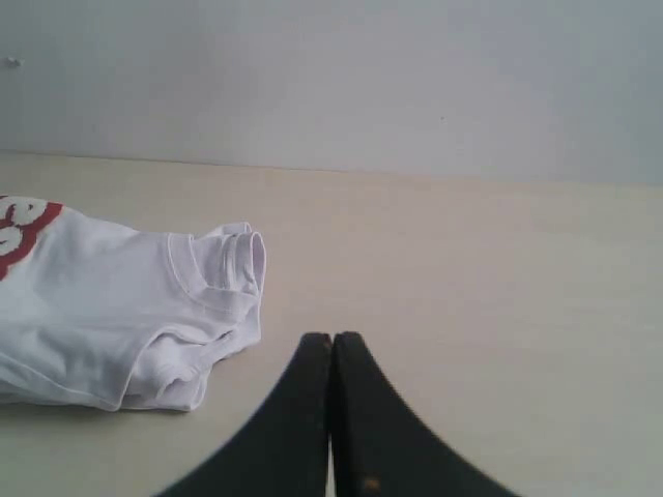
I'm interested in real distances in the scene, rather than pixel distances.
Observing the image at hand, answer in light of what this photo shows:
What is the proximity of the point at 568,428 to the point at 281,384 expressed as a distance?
12.10 inches

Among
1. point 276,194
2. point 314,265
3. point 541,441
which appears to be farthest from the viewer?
point 276,194

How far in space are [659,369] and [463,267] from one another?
6.71 inches

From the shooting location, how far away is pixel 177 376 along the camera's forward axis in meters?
0.33

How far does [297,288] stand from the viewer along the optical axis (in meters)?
0.45

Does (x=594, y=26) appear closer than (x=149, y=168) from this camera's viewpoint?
Yes

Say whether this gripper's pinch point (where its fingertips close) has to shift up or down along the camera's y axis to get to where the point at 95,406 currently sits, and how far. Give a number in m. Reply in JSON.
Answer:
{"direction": "down", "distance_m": 0.076}

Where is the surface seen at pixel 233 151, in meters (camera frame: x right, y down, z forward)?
(-0.127, -0.103, 0.673)

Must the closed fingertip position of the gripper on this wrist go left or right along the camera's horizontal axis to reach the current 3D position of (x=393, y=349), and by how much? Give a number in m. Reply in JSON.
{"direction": "right", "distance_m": 0.048}

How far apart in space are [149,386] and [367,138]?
42.4 centimetres

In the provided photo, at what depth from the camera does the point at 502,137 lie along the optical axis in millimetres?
626

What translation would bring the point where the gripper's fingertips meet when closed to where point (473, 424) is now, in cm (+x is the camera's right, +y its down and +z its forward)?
(9.4, 9.4, 21.3)

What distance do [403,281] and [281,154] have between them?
28.4cm

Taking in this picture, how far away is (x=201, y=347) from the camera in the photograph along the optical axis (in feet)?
1.18

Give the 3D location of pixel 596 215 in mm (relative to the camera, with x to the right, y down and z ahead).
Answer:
(301, -15, 583)

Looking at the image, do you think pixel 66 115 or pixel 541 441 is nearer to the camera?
pixel 541 441

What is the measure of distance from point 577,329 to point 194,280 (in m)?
0.31

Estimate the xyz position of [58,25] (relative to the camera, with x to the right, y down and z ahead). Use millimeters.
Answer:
(-315, -237, 598)

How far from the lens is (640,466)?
0.31m

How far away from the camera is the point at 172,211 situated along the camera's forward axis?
1.853 feet

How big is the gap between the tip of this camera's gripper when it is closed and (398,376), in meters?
0.26

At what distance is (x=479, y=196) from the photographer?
0.62 meters

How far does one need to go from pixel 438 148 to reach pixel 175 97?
33.4cm

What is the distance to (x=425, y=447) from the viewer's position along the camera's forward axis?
0.07m

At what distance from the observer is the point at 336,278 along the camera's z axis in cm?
46.6

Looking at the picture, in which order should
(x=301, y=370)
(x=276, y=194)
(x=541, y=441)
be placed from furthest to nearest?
(x=276, y=194) > (x=541, y=441) > (x=301, y=370)

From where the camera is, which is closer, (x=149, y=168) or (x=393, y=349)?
(x=393, y=349)
